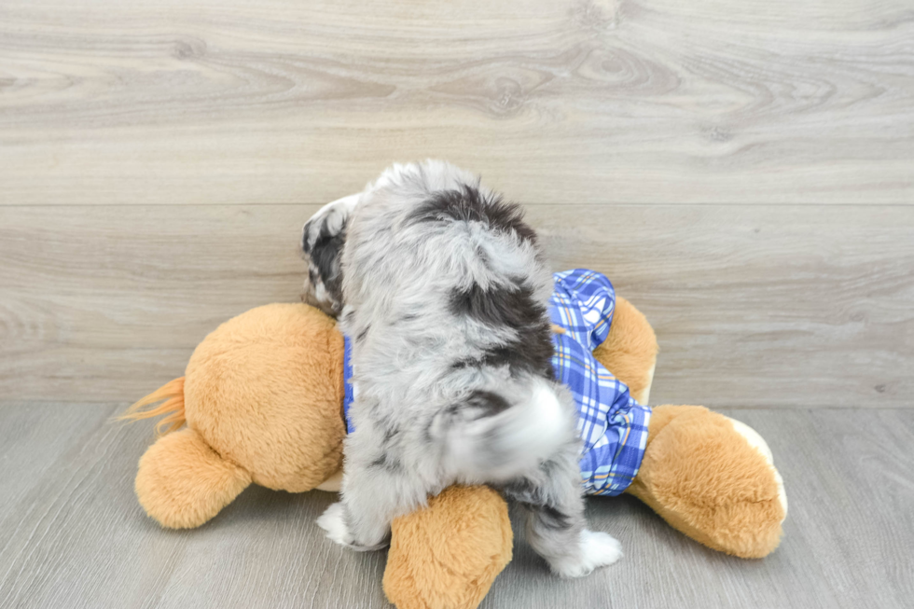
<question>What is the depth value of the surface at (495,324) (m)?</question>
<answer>0.504 meters</answer>
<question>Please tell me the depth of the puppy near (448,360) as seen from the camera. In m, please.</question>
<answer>0.494 meters</answer>
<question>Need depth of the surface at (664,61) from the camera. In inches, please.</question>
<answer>26.5 inches</answer>
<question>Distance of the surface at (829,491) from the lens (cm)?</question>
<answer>67.3 centimeters</answer>
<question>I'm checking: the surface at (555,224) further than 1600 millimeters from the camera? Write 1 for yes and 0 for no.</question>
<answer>0</answer>
